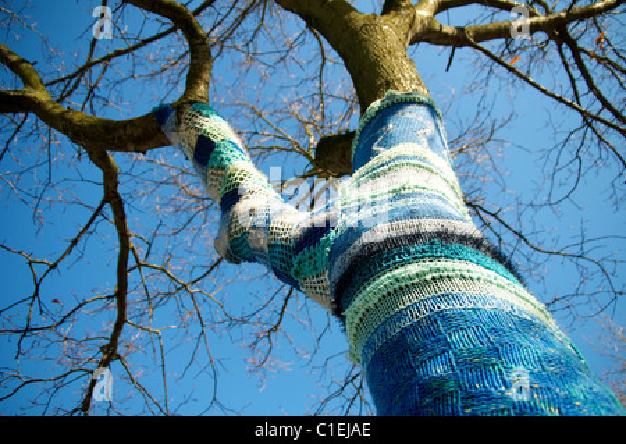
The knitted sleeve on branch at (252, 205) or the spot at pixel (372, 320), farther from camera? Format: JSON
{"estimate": "knitted sleeve on branch at (252, 205)"}
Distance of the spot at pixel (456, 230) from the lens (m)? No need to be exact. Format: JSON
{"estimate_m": 1.5}
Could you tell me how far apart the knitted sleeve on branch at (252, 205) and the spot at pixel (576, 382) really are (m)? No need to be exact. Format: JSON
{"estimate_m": 1.1}
